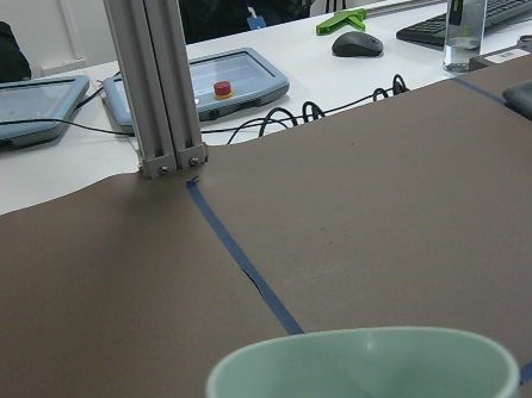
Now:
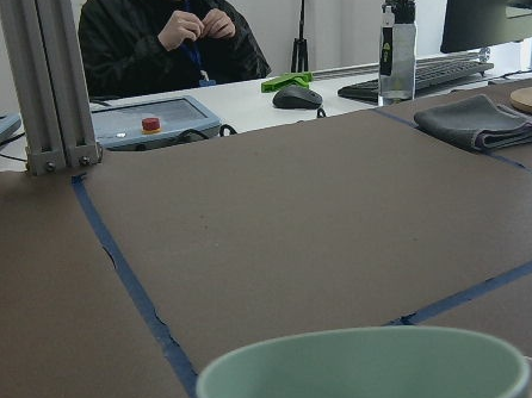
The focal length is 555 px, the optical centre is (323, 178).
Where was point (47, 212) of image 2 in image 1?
[174, 225]
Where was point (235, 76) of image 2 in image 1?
[282, 11]
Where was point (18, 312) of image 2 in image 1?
[190, 349]
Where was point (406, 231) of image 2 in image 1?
[524, 247]
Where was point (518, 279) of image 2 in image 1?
out of view
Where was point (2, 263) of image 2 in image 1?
[155, 290]
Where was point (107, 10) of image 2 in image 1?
out of view
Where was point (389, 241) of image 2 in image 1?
[511, 260]
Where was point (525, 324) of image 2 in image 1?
out of view
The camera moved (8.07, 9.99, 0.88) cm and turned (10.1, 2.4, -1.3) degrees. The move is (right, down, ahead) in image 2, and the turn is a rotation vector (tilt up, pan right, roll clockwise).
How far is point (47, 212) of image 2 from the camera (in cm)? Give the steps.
Match in image 1: (174, 225)
Lens distortion: small
With the camera's turn undone = (174, 225) rotated by (-10.1, -2.4, 1.3) degrees = (141, 323)
Disparity in y = 323 − 212 = 111 px
Pixels from centre = 323 − 178 = 145 px
Depth = (focal length × move down − pixels from centre × move ahead) / disparity = (555 × 9.99 − 145 × 0.88) / 111 = (5544.45 − 127.6) / 111 = 5416.85 / 111 = 48.8 cm
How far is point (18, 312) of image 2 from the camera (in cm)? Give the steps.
Match in image 1: (190, 349)
Lens distortion: small
With the camera's turn undone = (190, 349) rotated by (-10.1, -2.4, 1.3) degrees = (149, 463)
Disparity in y = 463 − 312 = 151 px
Pixels from centre = 463 − 178 = 285 px
Depth = (focal length × move down − pixels from centre × move ahead) / disparity = (555 × 9.99 − 285 × 0.88) / 151 = (5544.45 − 250.8) / 151 = 5293.65 / 151 = 35.1 cm
